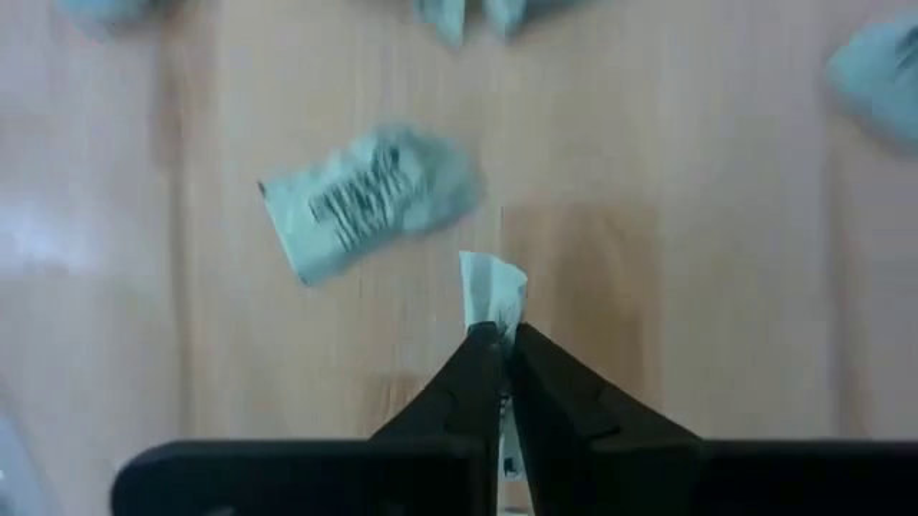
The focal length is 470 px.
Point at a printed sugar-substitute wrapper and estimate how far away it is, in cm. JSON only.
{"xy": [393, 187], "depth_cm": 13.3}
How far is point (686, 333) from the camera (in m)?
0.127
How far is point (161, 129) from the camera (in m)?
0.145
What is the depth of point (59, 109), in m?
0.149
